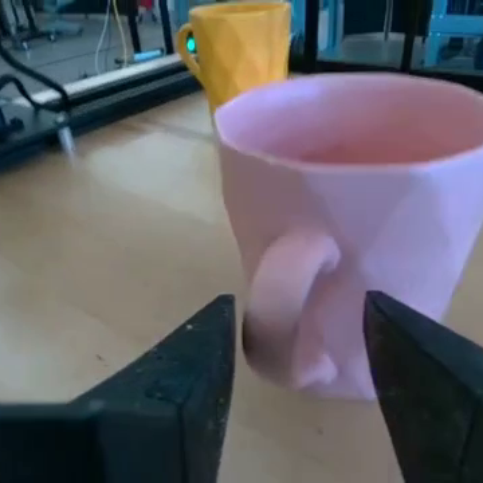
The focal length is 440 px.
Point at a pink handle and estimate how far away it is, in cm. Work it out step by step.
Pixel: (302, 255)
Edge pixels: (290, 359), (294, 231)
Size in pixels = √((294 − 290)² + (359 − 231)²) = 128 px
Actual size ≈ 3.0 cm
Distance from the camera = focal length × actual size ÷ size in pixels = 440 × 3.0 ÷ 128 = 10.3 cm
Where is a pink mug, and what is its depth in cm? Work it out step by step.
Pixel: (364, 153)
Edge pixels: (362, 74), (362, 397)
Size in pixels = 397 − 74 = 323 px
Actual size ≈ 10.9 cm
Distance from the camera = focal length × actual size ÷ size in pixels = 440 × 10.9 ÷ 323 = 14.8 cm
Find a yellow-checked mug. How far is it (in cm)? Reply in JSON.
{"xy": [239, 28], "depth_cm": 34.8}
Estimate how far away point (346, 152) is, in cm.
16.0
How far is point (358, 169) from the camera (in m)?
0.094
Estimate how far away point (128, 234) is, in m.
0.269
